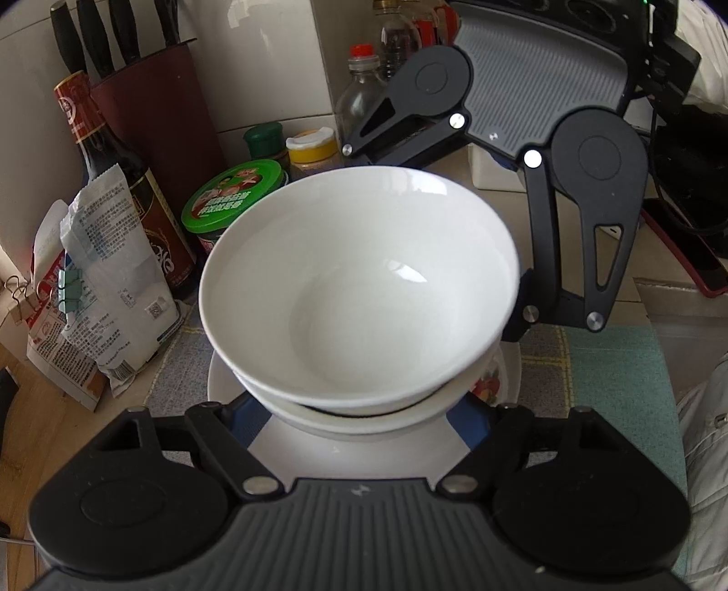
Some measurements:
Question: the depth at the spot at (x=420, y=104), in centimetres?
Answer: 13.7 cm

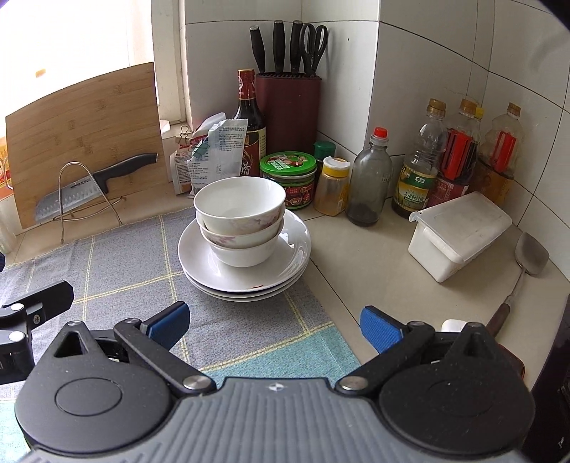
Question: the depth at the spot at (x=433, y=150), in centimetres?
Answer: 38.7 cm

